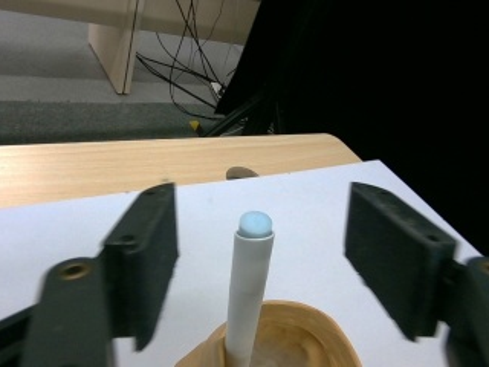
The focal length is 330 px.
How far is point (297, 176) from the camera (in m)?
0.41
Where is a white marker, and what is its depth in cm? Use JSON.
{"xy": [254, 234], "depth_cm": 10.0}
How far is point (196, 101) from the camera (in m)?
1.85
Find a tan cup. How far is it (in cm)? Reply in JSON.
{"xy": [301, 340], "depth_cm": 18.6}
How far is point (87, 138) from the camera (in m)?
1.34
